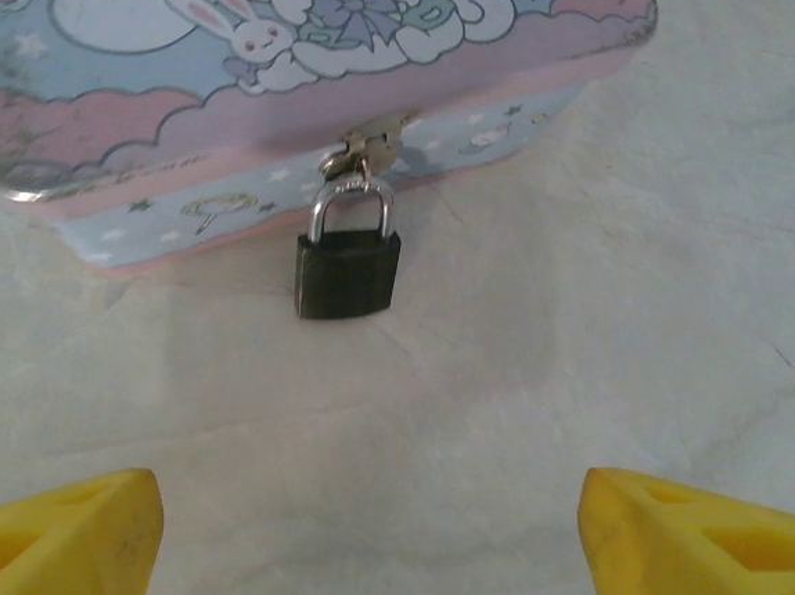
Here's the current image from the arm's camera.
The cartoon-printed tin seen at (x=157, y=105) and the padlock seen at (x=348, y=270): which is further from the camera? Answer: My answer is the padlock.
Compared to 1 centimetre, is the padlock seen at (x=348, y=270) wider? Write 1 for yes and 0 for no. Answer: 1
Estimate the true distance between the padlock seen at (x=348, y=270) and the cartoon-printed tin seen at (x=157, y=105). Answer: Just about 7.4 centimetres.
